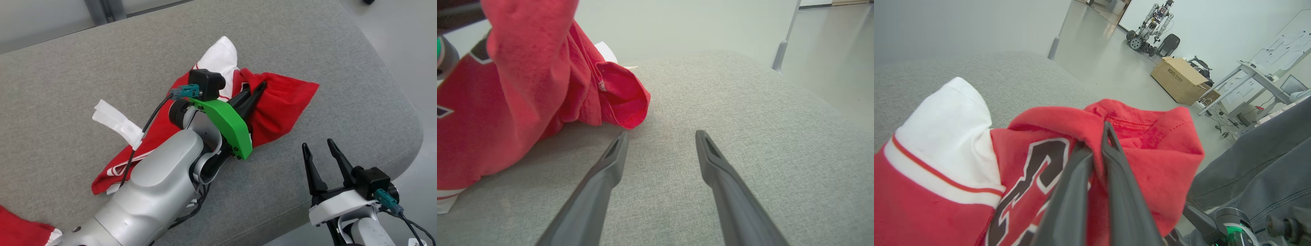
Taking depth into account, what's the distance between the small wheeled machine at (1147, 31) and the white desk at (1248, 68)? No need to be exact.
1.7 m
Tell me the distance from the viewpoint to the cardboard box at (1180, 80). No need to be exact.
2.0 m
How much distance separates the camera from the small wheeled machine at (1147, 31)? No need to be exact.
3.0 m
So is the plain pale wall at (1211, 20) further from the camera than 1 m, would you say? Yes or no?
yes
